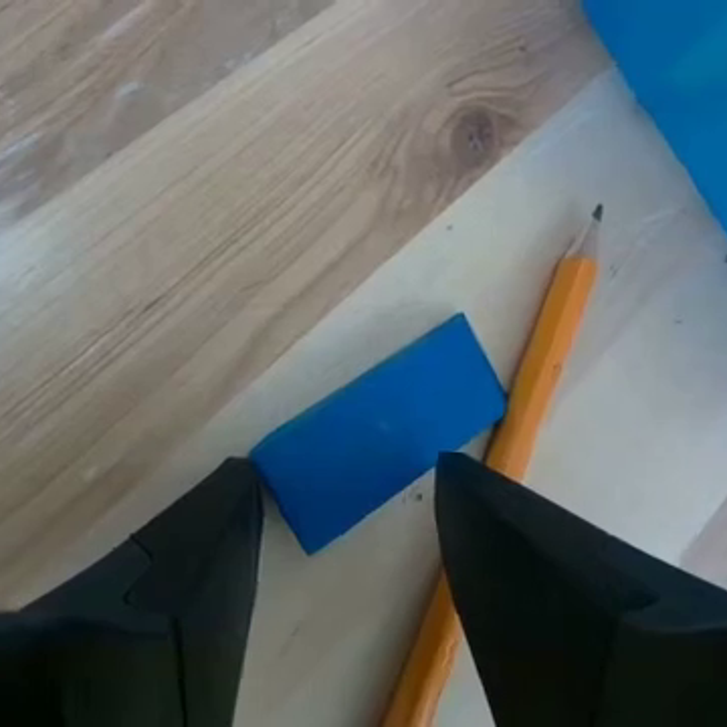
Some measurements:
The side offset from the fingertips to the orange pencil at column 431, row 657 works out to 16 millimetres to the right.
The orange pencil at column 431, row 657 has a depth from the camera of 113 millimetres.
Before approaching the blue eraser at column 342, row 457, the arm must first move 0 millimetres to the left and 5 millimetres up.
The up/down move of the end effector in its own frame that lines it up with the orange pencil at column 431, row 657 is 31 millimetres down.
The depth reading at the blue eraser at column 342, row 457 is 108 millimetres.
